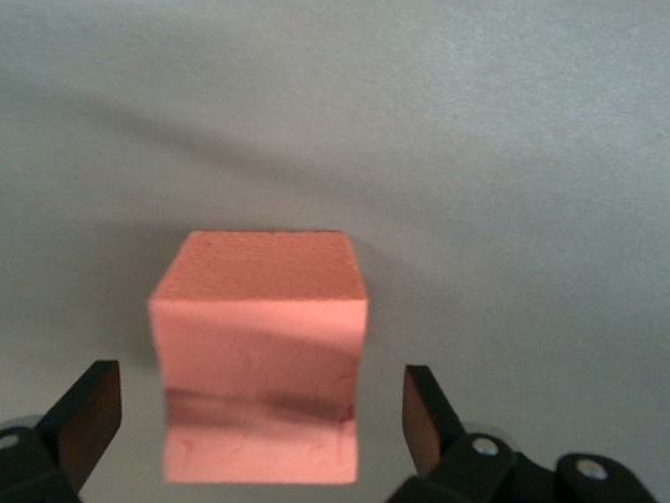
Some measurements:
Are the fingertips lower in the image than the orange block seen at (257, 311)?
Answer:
yes
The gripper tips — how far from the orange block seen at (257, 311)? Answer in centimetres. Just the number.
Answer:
5.8
